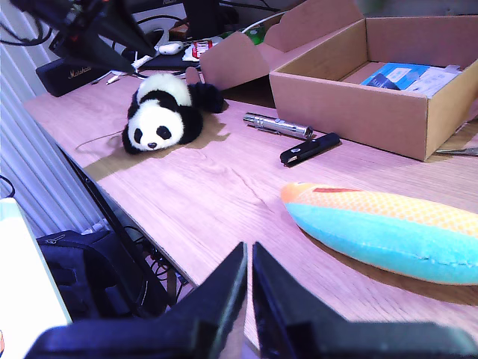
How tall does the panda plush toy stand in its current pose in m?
It stands 0.069 metres high.
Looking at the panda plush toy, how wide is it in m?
Somewhere near 0.116 metres.
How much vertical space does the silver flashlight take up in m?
It stands 0.015 metres high.
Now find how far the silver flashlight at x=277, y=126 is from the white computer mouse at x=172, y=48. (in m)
About 0.528 metres.
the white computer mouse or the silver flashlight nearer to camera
the silver flashlight
